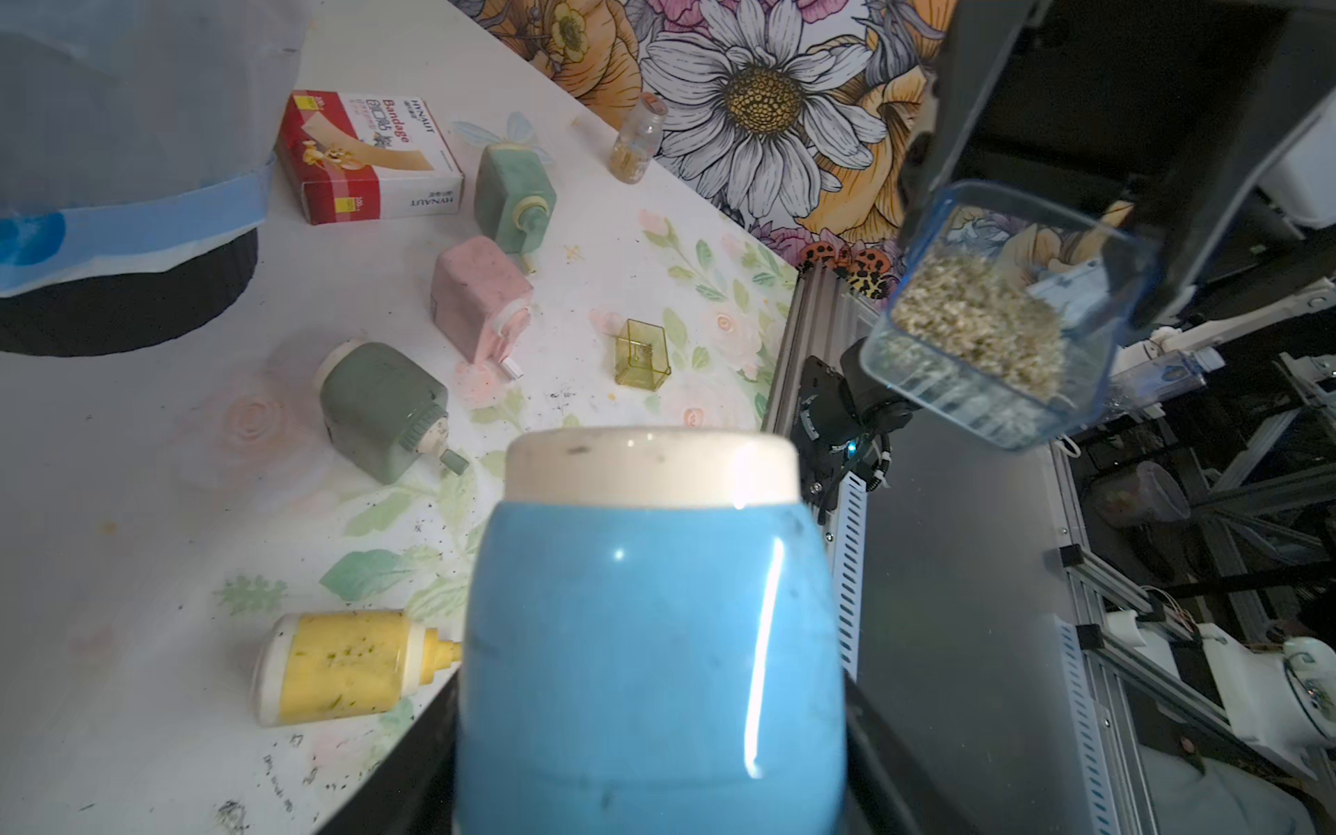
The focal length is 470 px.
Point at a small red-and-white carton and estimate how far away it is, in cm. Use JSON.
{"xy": [364, 152], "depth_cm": 41.8}
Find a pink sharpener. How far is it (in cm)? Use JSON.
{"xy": [480, 285], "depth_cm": 36.7}
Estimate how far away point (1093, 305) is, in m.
0.12
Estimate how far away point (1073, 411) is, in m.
0.12
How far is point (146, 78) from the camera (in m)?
0.20
